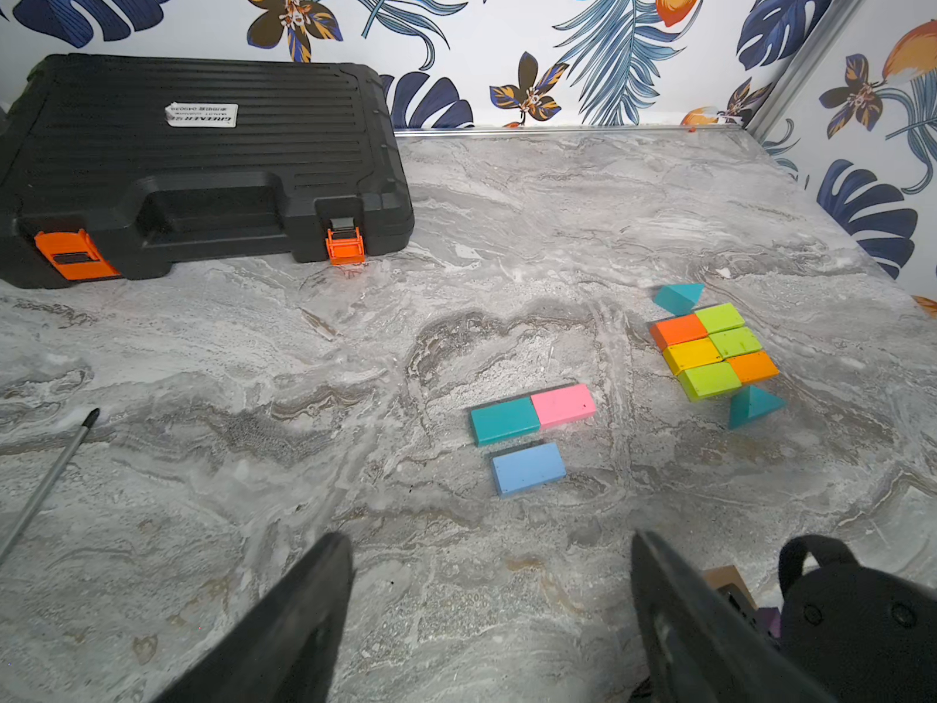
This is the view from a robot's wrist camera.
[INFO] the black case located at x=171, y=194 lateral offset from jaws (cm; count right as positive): -30.2
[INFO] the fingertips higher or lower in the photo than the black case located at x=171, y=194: lower
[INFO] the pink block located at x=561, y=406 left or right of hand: right
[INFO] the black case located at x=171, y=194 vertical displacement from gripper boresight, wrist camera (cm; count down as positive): -3.0
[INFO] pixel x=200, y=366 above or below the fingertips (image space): above
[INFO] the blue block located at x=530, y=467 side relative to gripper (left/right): right
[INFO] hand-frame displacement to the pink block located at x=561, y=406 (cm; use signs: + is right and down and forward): (6.6, 14.1, 24.4)
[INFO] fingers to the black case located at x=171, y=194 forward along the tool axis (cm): 32.1
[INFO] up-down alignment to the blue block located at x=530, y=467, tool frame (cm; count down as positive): 16.2
